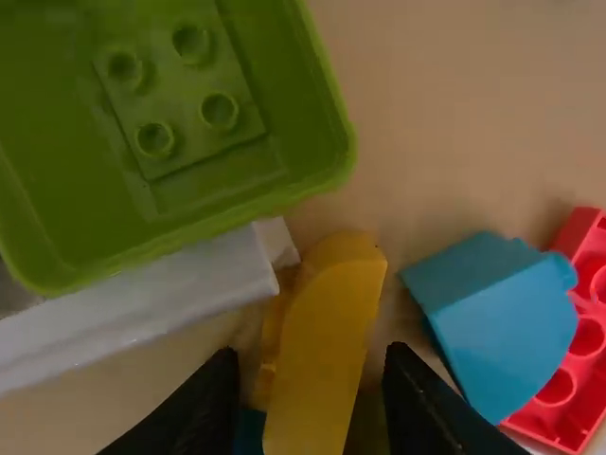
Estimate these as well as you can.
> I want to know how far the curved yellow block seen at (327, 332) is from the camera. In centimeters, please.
Looks like 8.2cm.
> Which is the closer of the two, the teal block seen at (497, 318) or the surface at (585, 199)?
Looks like the teal block seen at (497, 318).
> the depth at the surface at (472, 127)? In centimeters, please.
Roughly 10.2cm.
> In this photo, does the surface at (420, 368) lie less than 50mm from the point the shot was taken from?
No
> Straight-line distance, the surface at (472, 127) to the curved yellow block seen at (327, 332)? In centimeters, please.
Estimated: 6.8cm.
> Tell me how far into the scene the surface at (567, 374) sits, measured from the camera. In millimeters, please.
Somewhere near 101mm.
